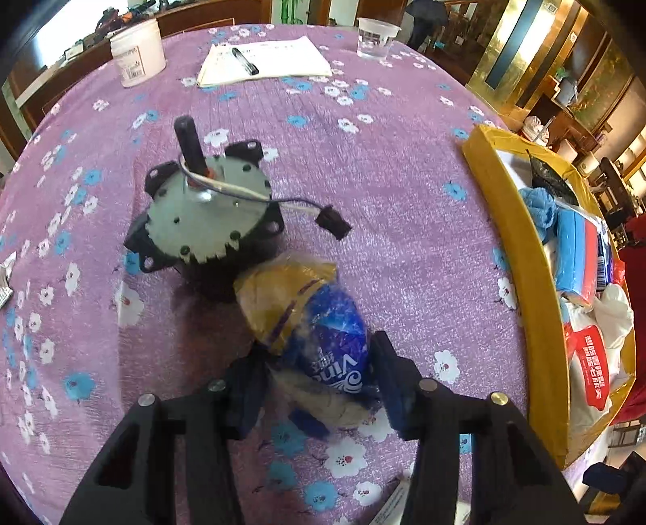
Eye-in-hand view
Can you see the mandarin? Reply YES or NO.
NO
Distance between the surface at <434, 321> and the surface at <366, 412> please
Answer in inches.
2.8 inches
Ranking the black motor seen at <206, 225> and the surface at <394, 72> by distance from the camera, which comes out farther? It may not be in the frame, in which case answer 'N/A'.
the surface at <394, 72>
How distant is the surface at <278, 361> from the surface at <506, 327> (inches)?
6.3 inches
